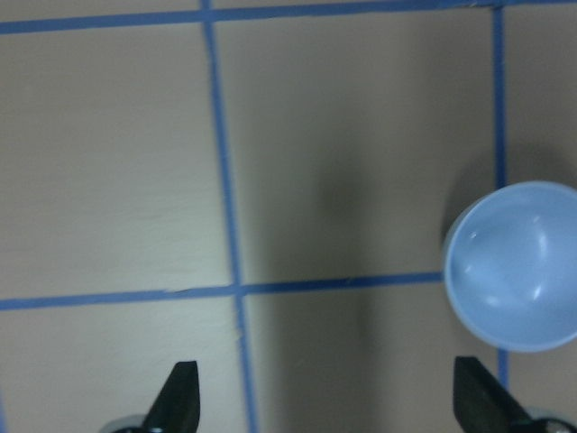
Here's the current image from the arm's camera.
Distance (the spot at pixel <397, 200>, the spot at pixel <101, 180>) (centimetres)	26.1
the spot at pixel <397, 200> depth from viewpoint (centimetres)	37.2
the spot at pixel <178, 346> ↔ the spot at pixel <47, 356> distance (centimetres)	12.1
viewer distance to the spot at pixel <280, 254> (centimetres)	37.6
